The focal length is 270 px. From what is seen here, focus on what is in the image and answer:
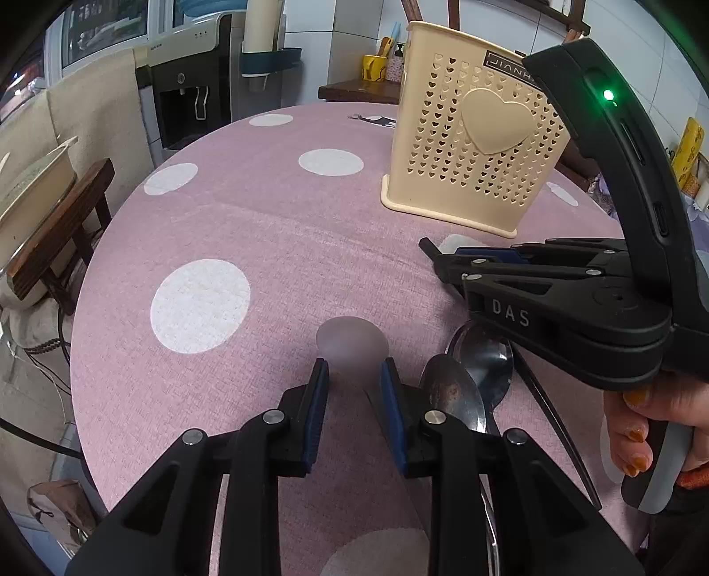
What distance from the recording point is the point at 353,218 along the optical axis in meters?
0.203

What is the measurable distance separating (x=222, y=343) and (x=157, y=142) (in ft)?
3.011

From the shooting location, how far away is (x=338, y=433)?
0.112 metres

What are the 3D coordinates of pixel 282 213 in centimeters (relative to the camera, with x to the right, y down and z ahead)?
(-5.6, -6.5, 19.9)

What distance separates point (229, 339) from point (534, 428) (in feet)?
0.580

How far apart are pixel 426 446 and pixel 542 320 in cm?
5.1

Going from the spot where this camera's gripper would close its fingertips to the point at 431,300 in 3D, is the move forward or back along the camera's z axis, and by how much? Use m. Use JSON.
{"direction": "forward", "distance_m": 0.032}

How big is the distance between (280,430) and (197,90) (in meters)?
0.815

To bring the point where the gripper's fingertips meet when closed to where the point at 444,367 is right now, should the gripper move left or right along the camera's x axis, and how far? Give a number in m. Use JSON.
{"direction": "right", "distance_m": 0.039}

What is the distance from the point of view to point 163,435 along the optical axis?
3.74 inches

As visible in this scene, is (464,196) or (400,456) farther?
(464,196)

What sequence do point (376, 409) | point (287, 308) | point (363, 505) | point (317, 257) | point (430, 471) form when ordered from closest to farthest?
point (430, 471)
point (363, 505)
point (376, 409)
point (287, 308)
point (317, 257)

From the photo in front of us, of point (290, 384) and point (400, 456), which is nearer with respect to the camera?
point (400, 456)

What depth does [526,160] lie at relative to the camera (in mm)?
158

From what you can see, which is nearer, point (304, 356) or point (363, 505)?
point (363, 505)

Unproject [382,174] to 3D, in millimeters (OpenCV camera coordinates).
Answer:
(28, -124, 253)

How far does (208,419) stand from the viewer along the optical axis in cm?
10.5

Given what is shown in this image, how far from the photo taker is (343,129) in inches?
13.03

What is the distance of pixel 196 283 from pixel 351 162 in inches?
7.87

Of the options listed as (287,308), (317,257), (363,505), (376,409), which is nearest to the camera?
(363,505)

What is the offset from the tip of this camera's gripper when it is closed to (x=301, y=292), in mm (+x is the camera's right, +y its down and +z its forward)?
(-31, -38, 25)

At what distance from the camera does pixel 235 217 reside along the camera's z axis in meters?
0.191

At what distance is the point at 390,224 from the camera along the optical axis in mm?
204

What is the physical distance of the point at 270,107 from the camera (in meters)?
0.664

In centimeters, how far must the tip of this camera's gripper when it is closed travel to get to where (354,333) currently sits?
2.0

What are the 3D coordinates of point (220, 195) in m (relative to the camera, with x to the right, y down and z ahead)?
(-0.121, -0.091, 0.209)

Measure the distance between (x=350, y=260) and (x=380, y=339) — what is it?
59 millimetres
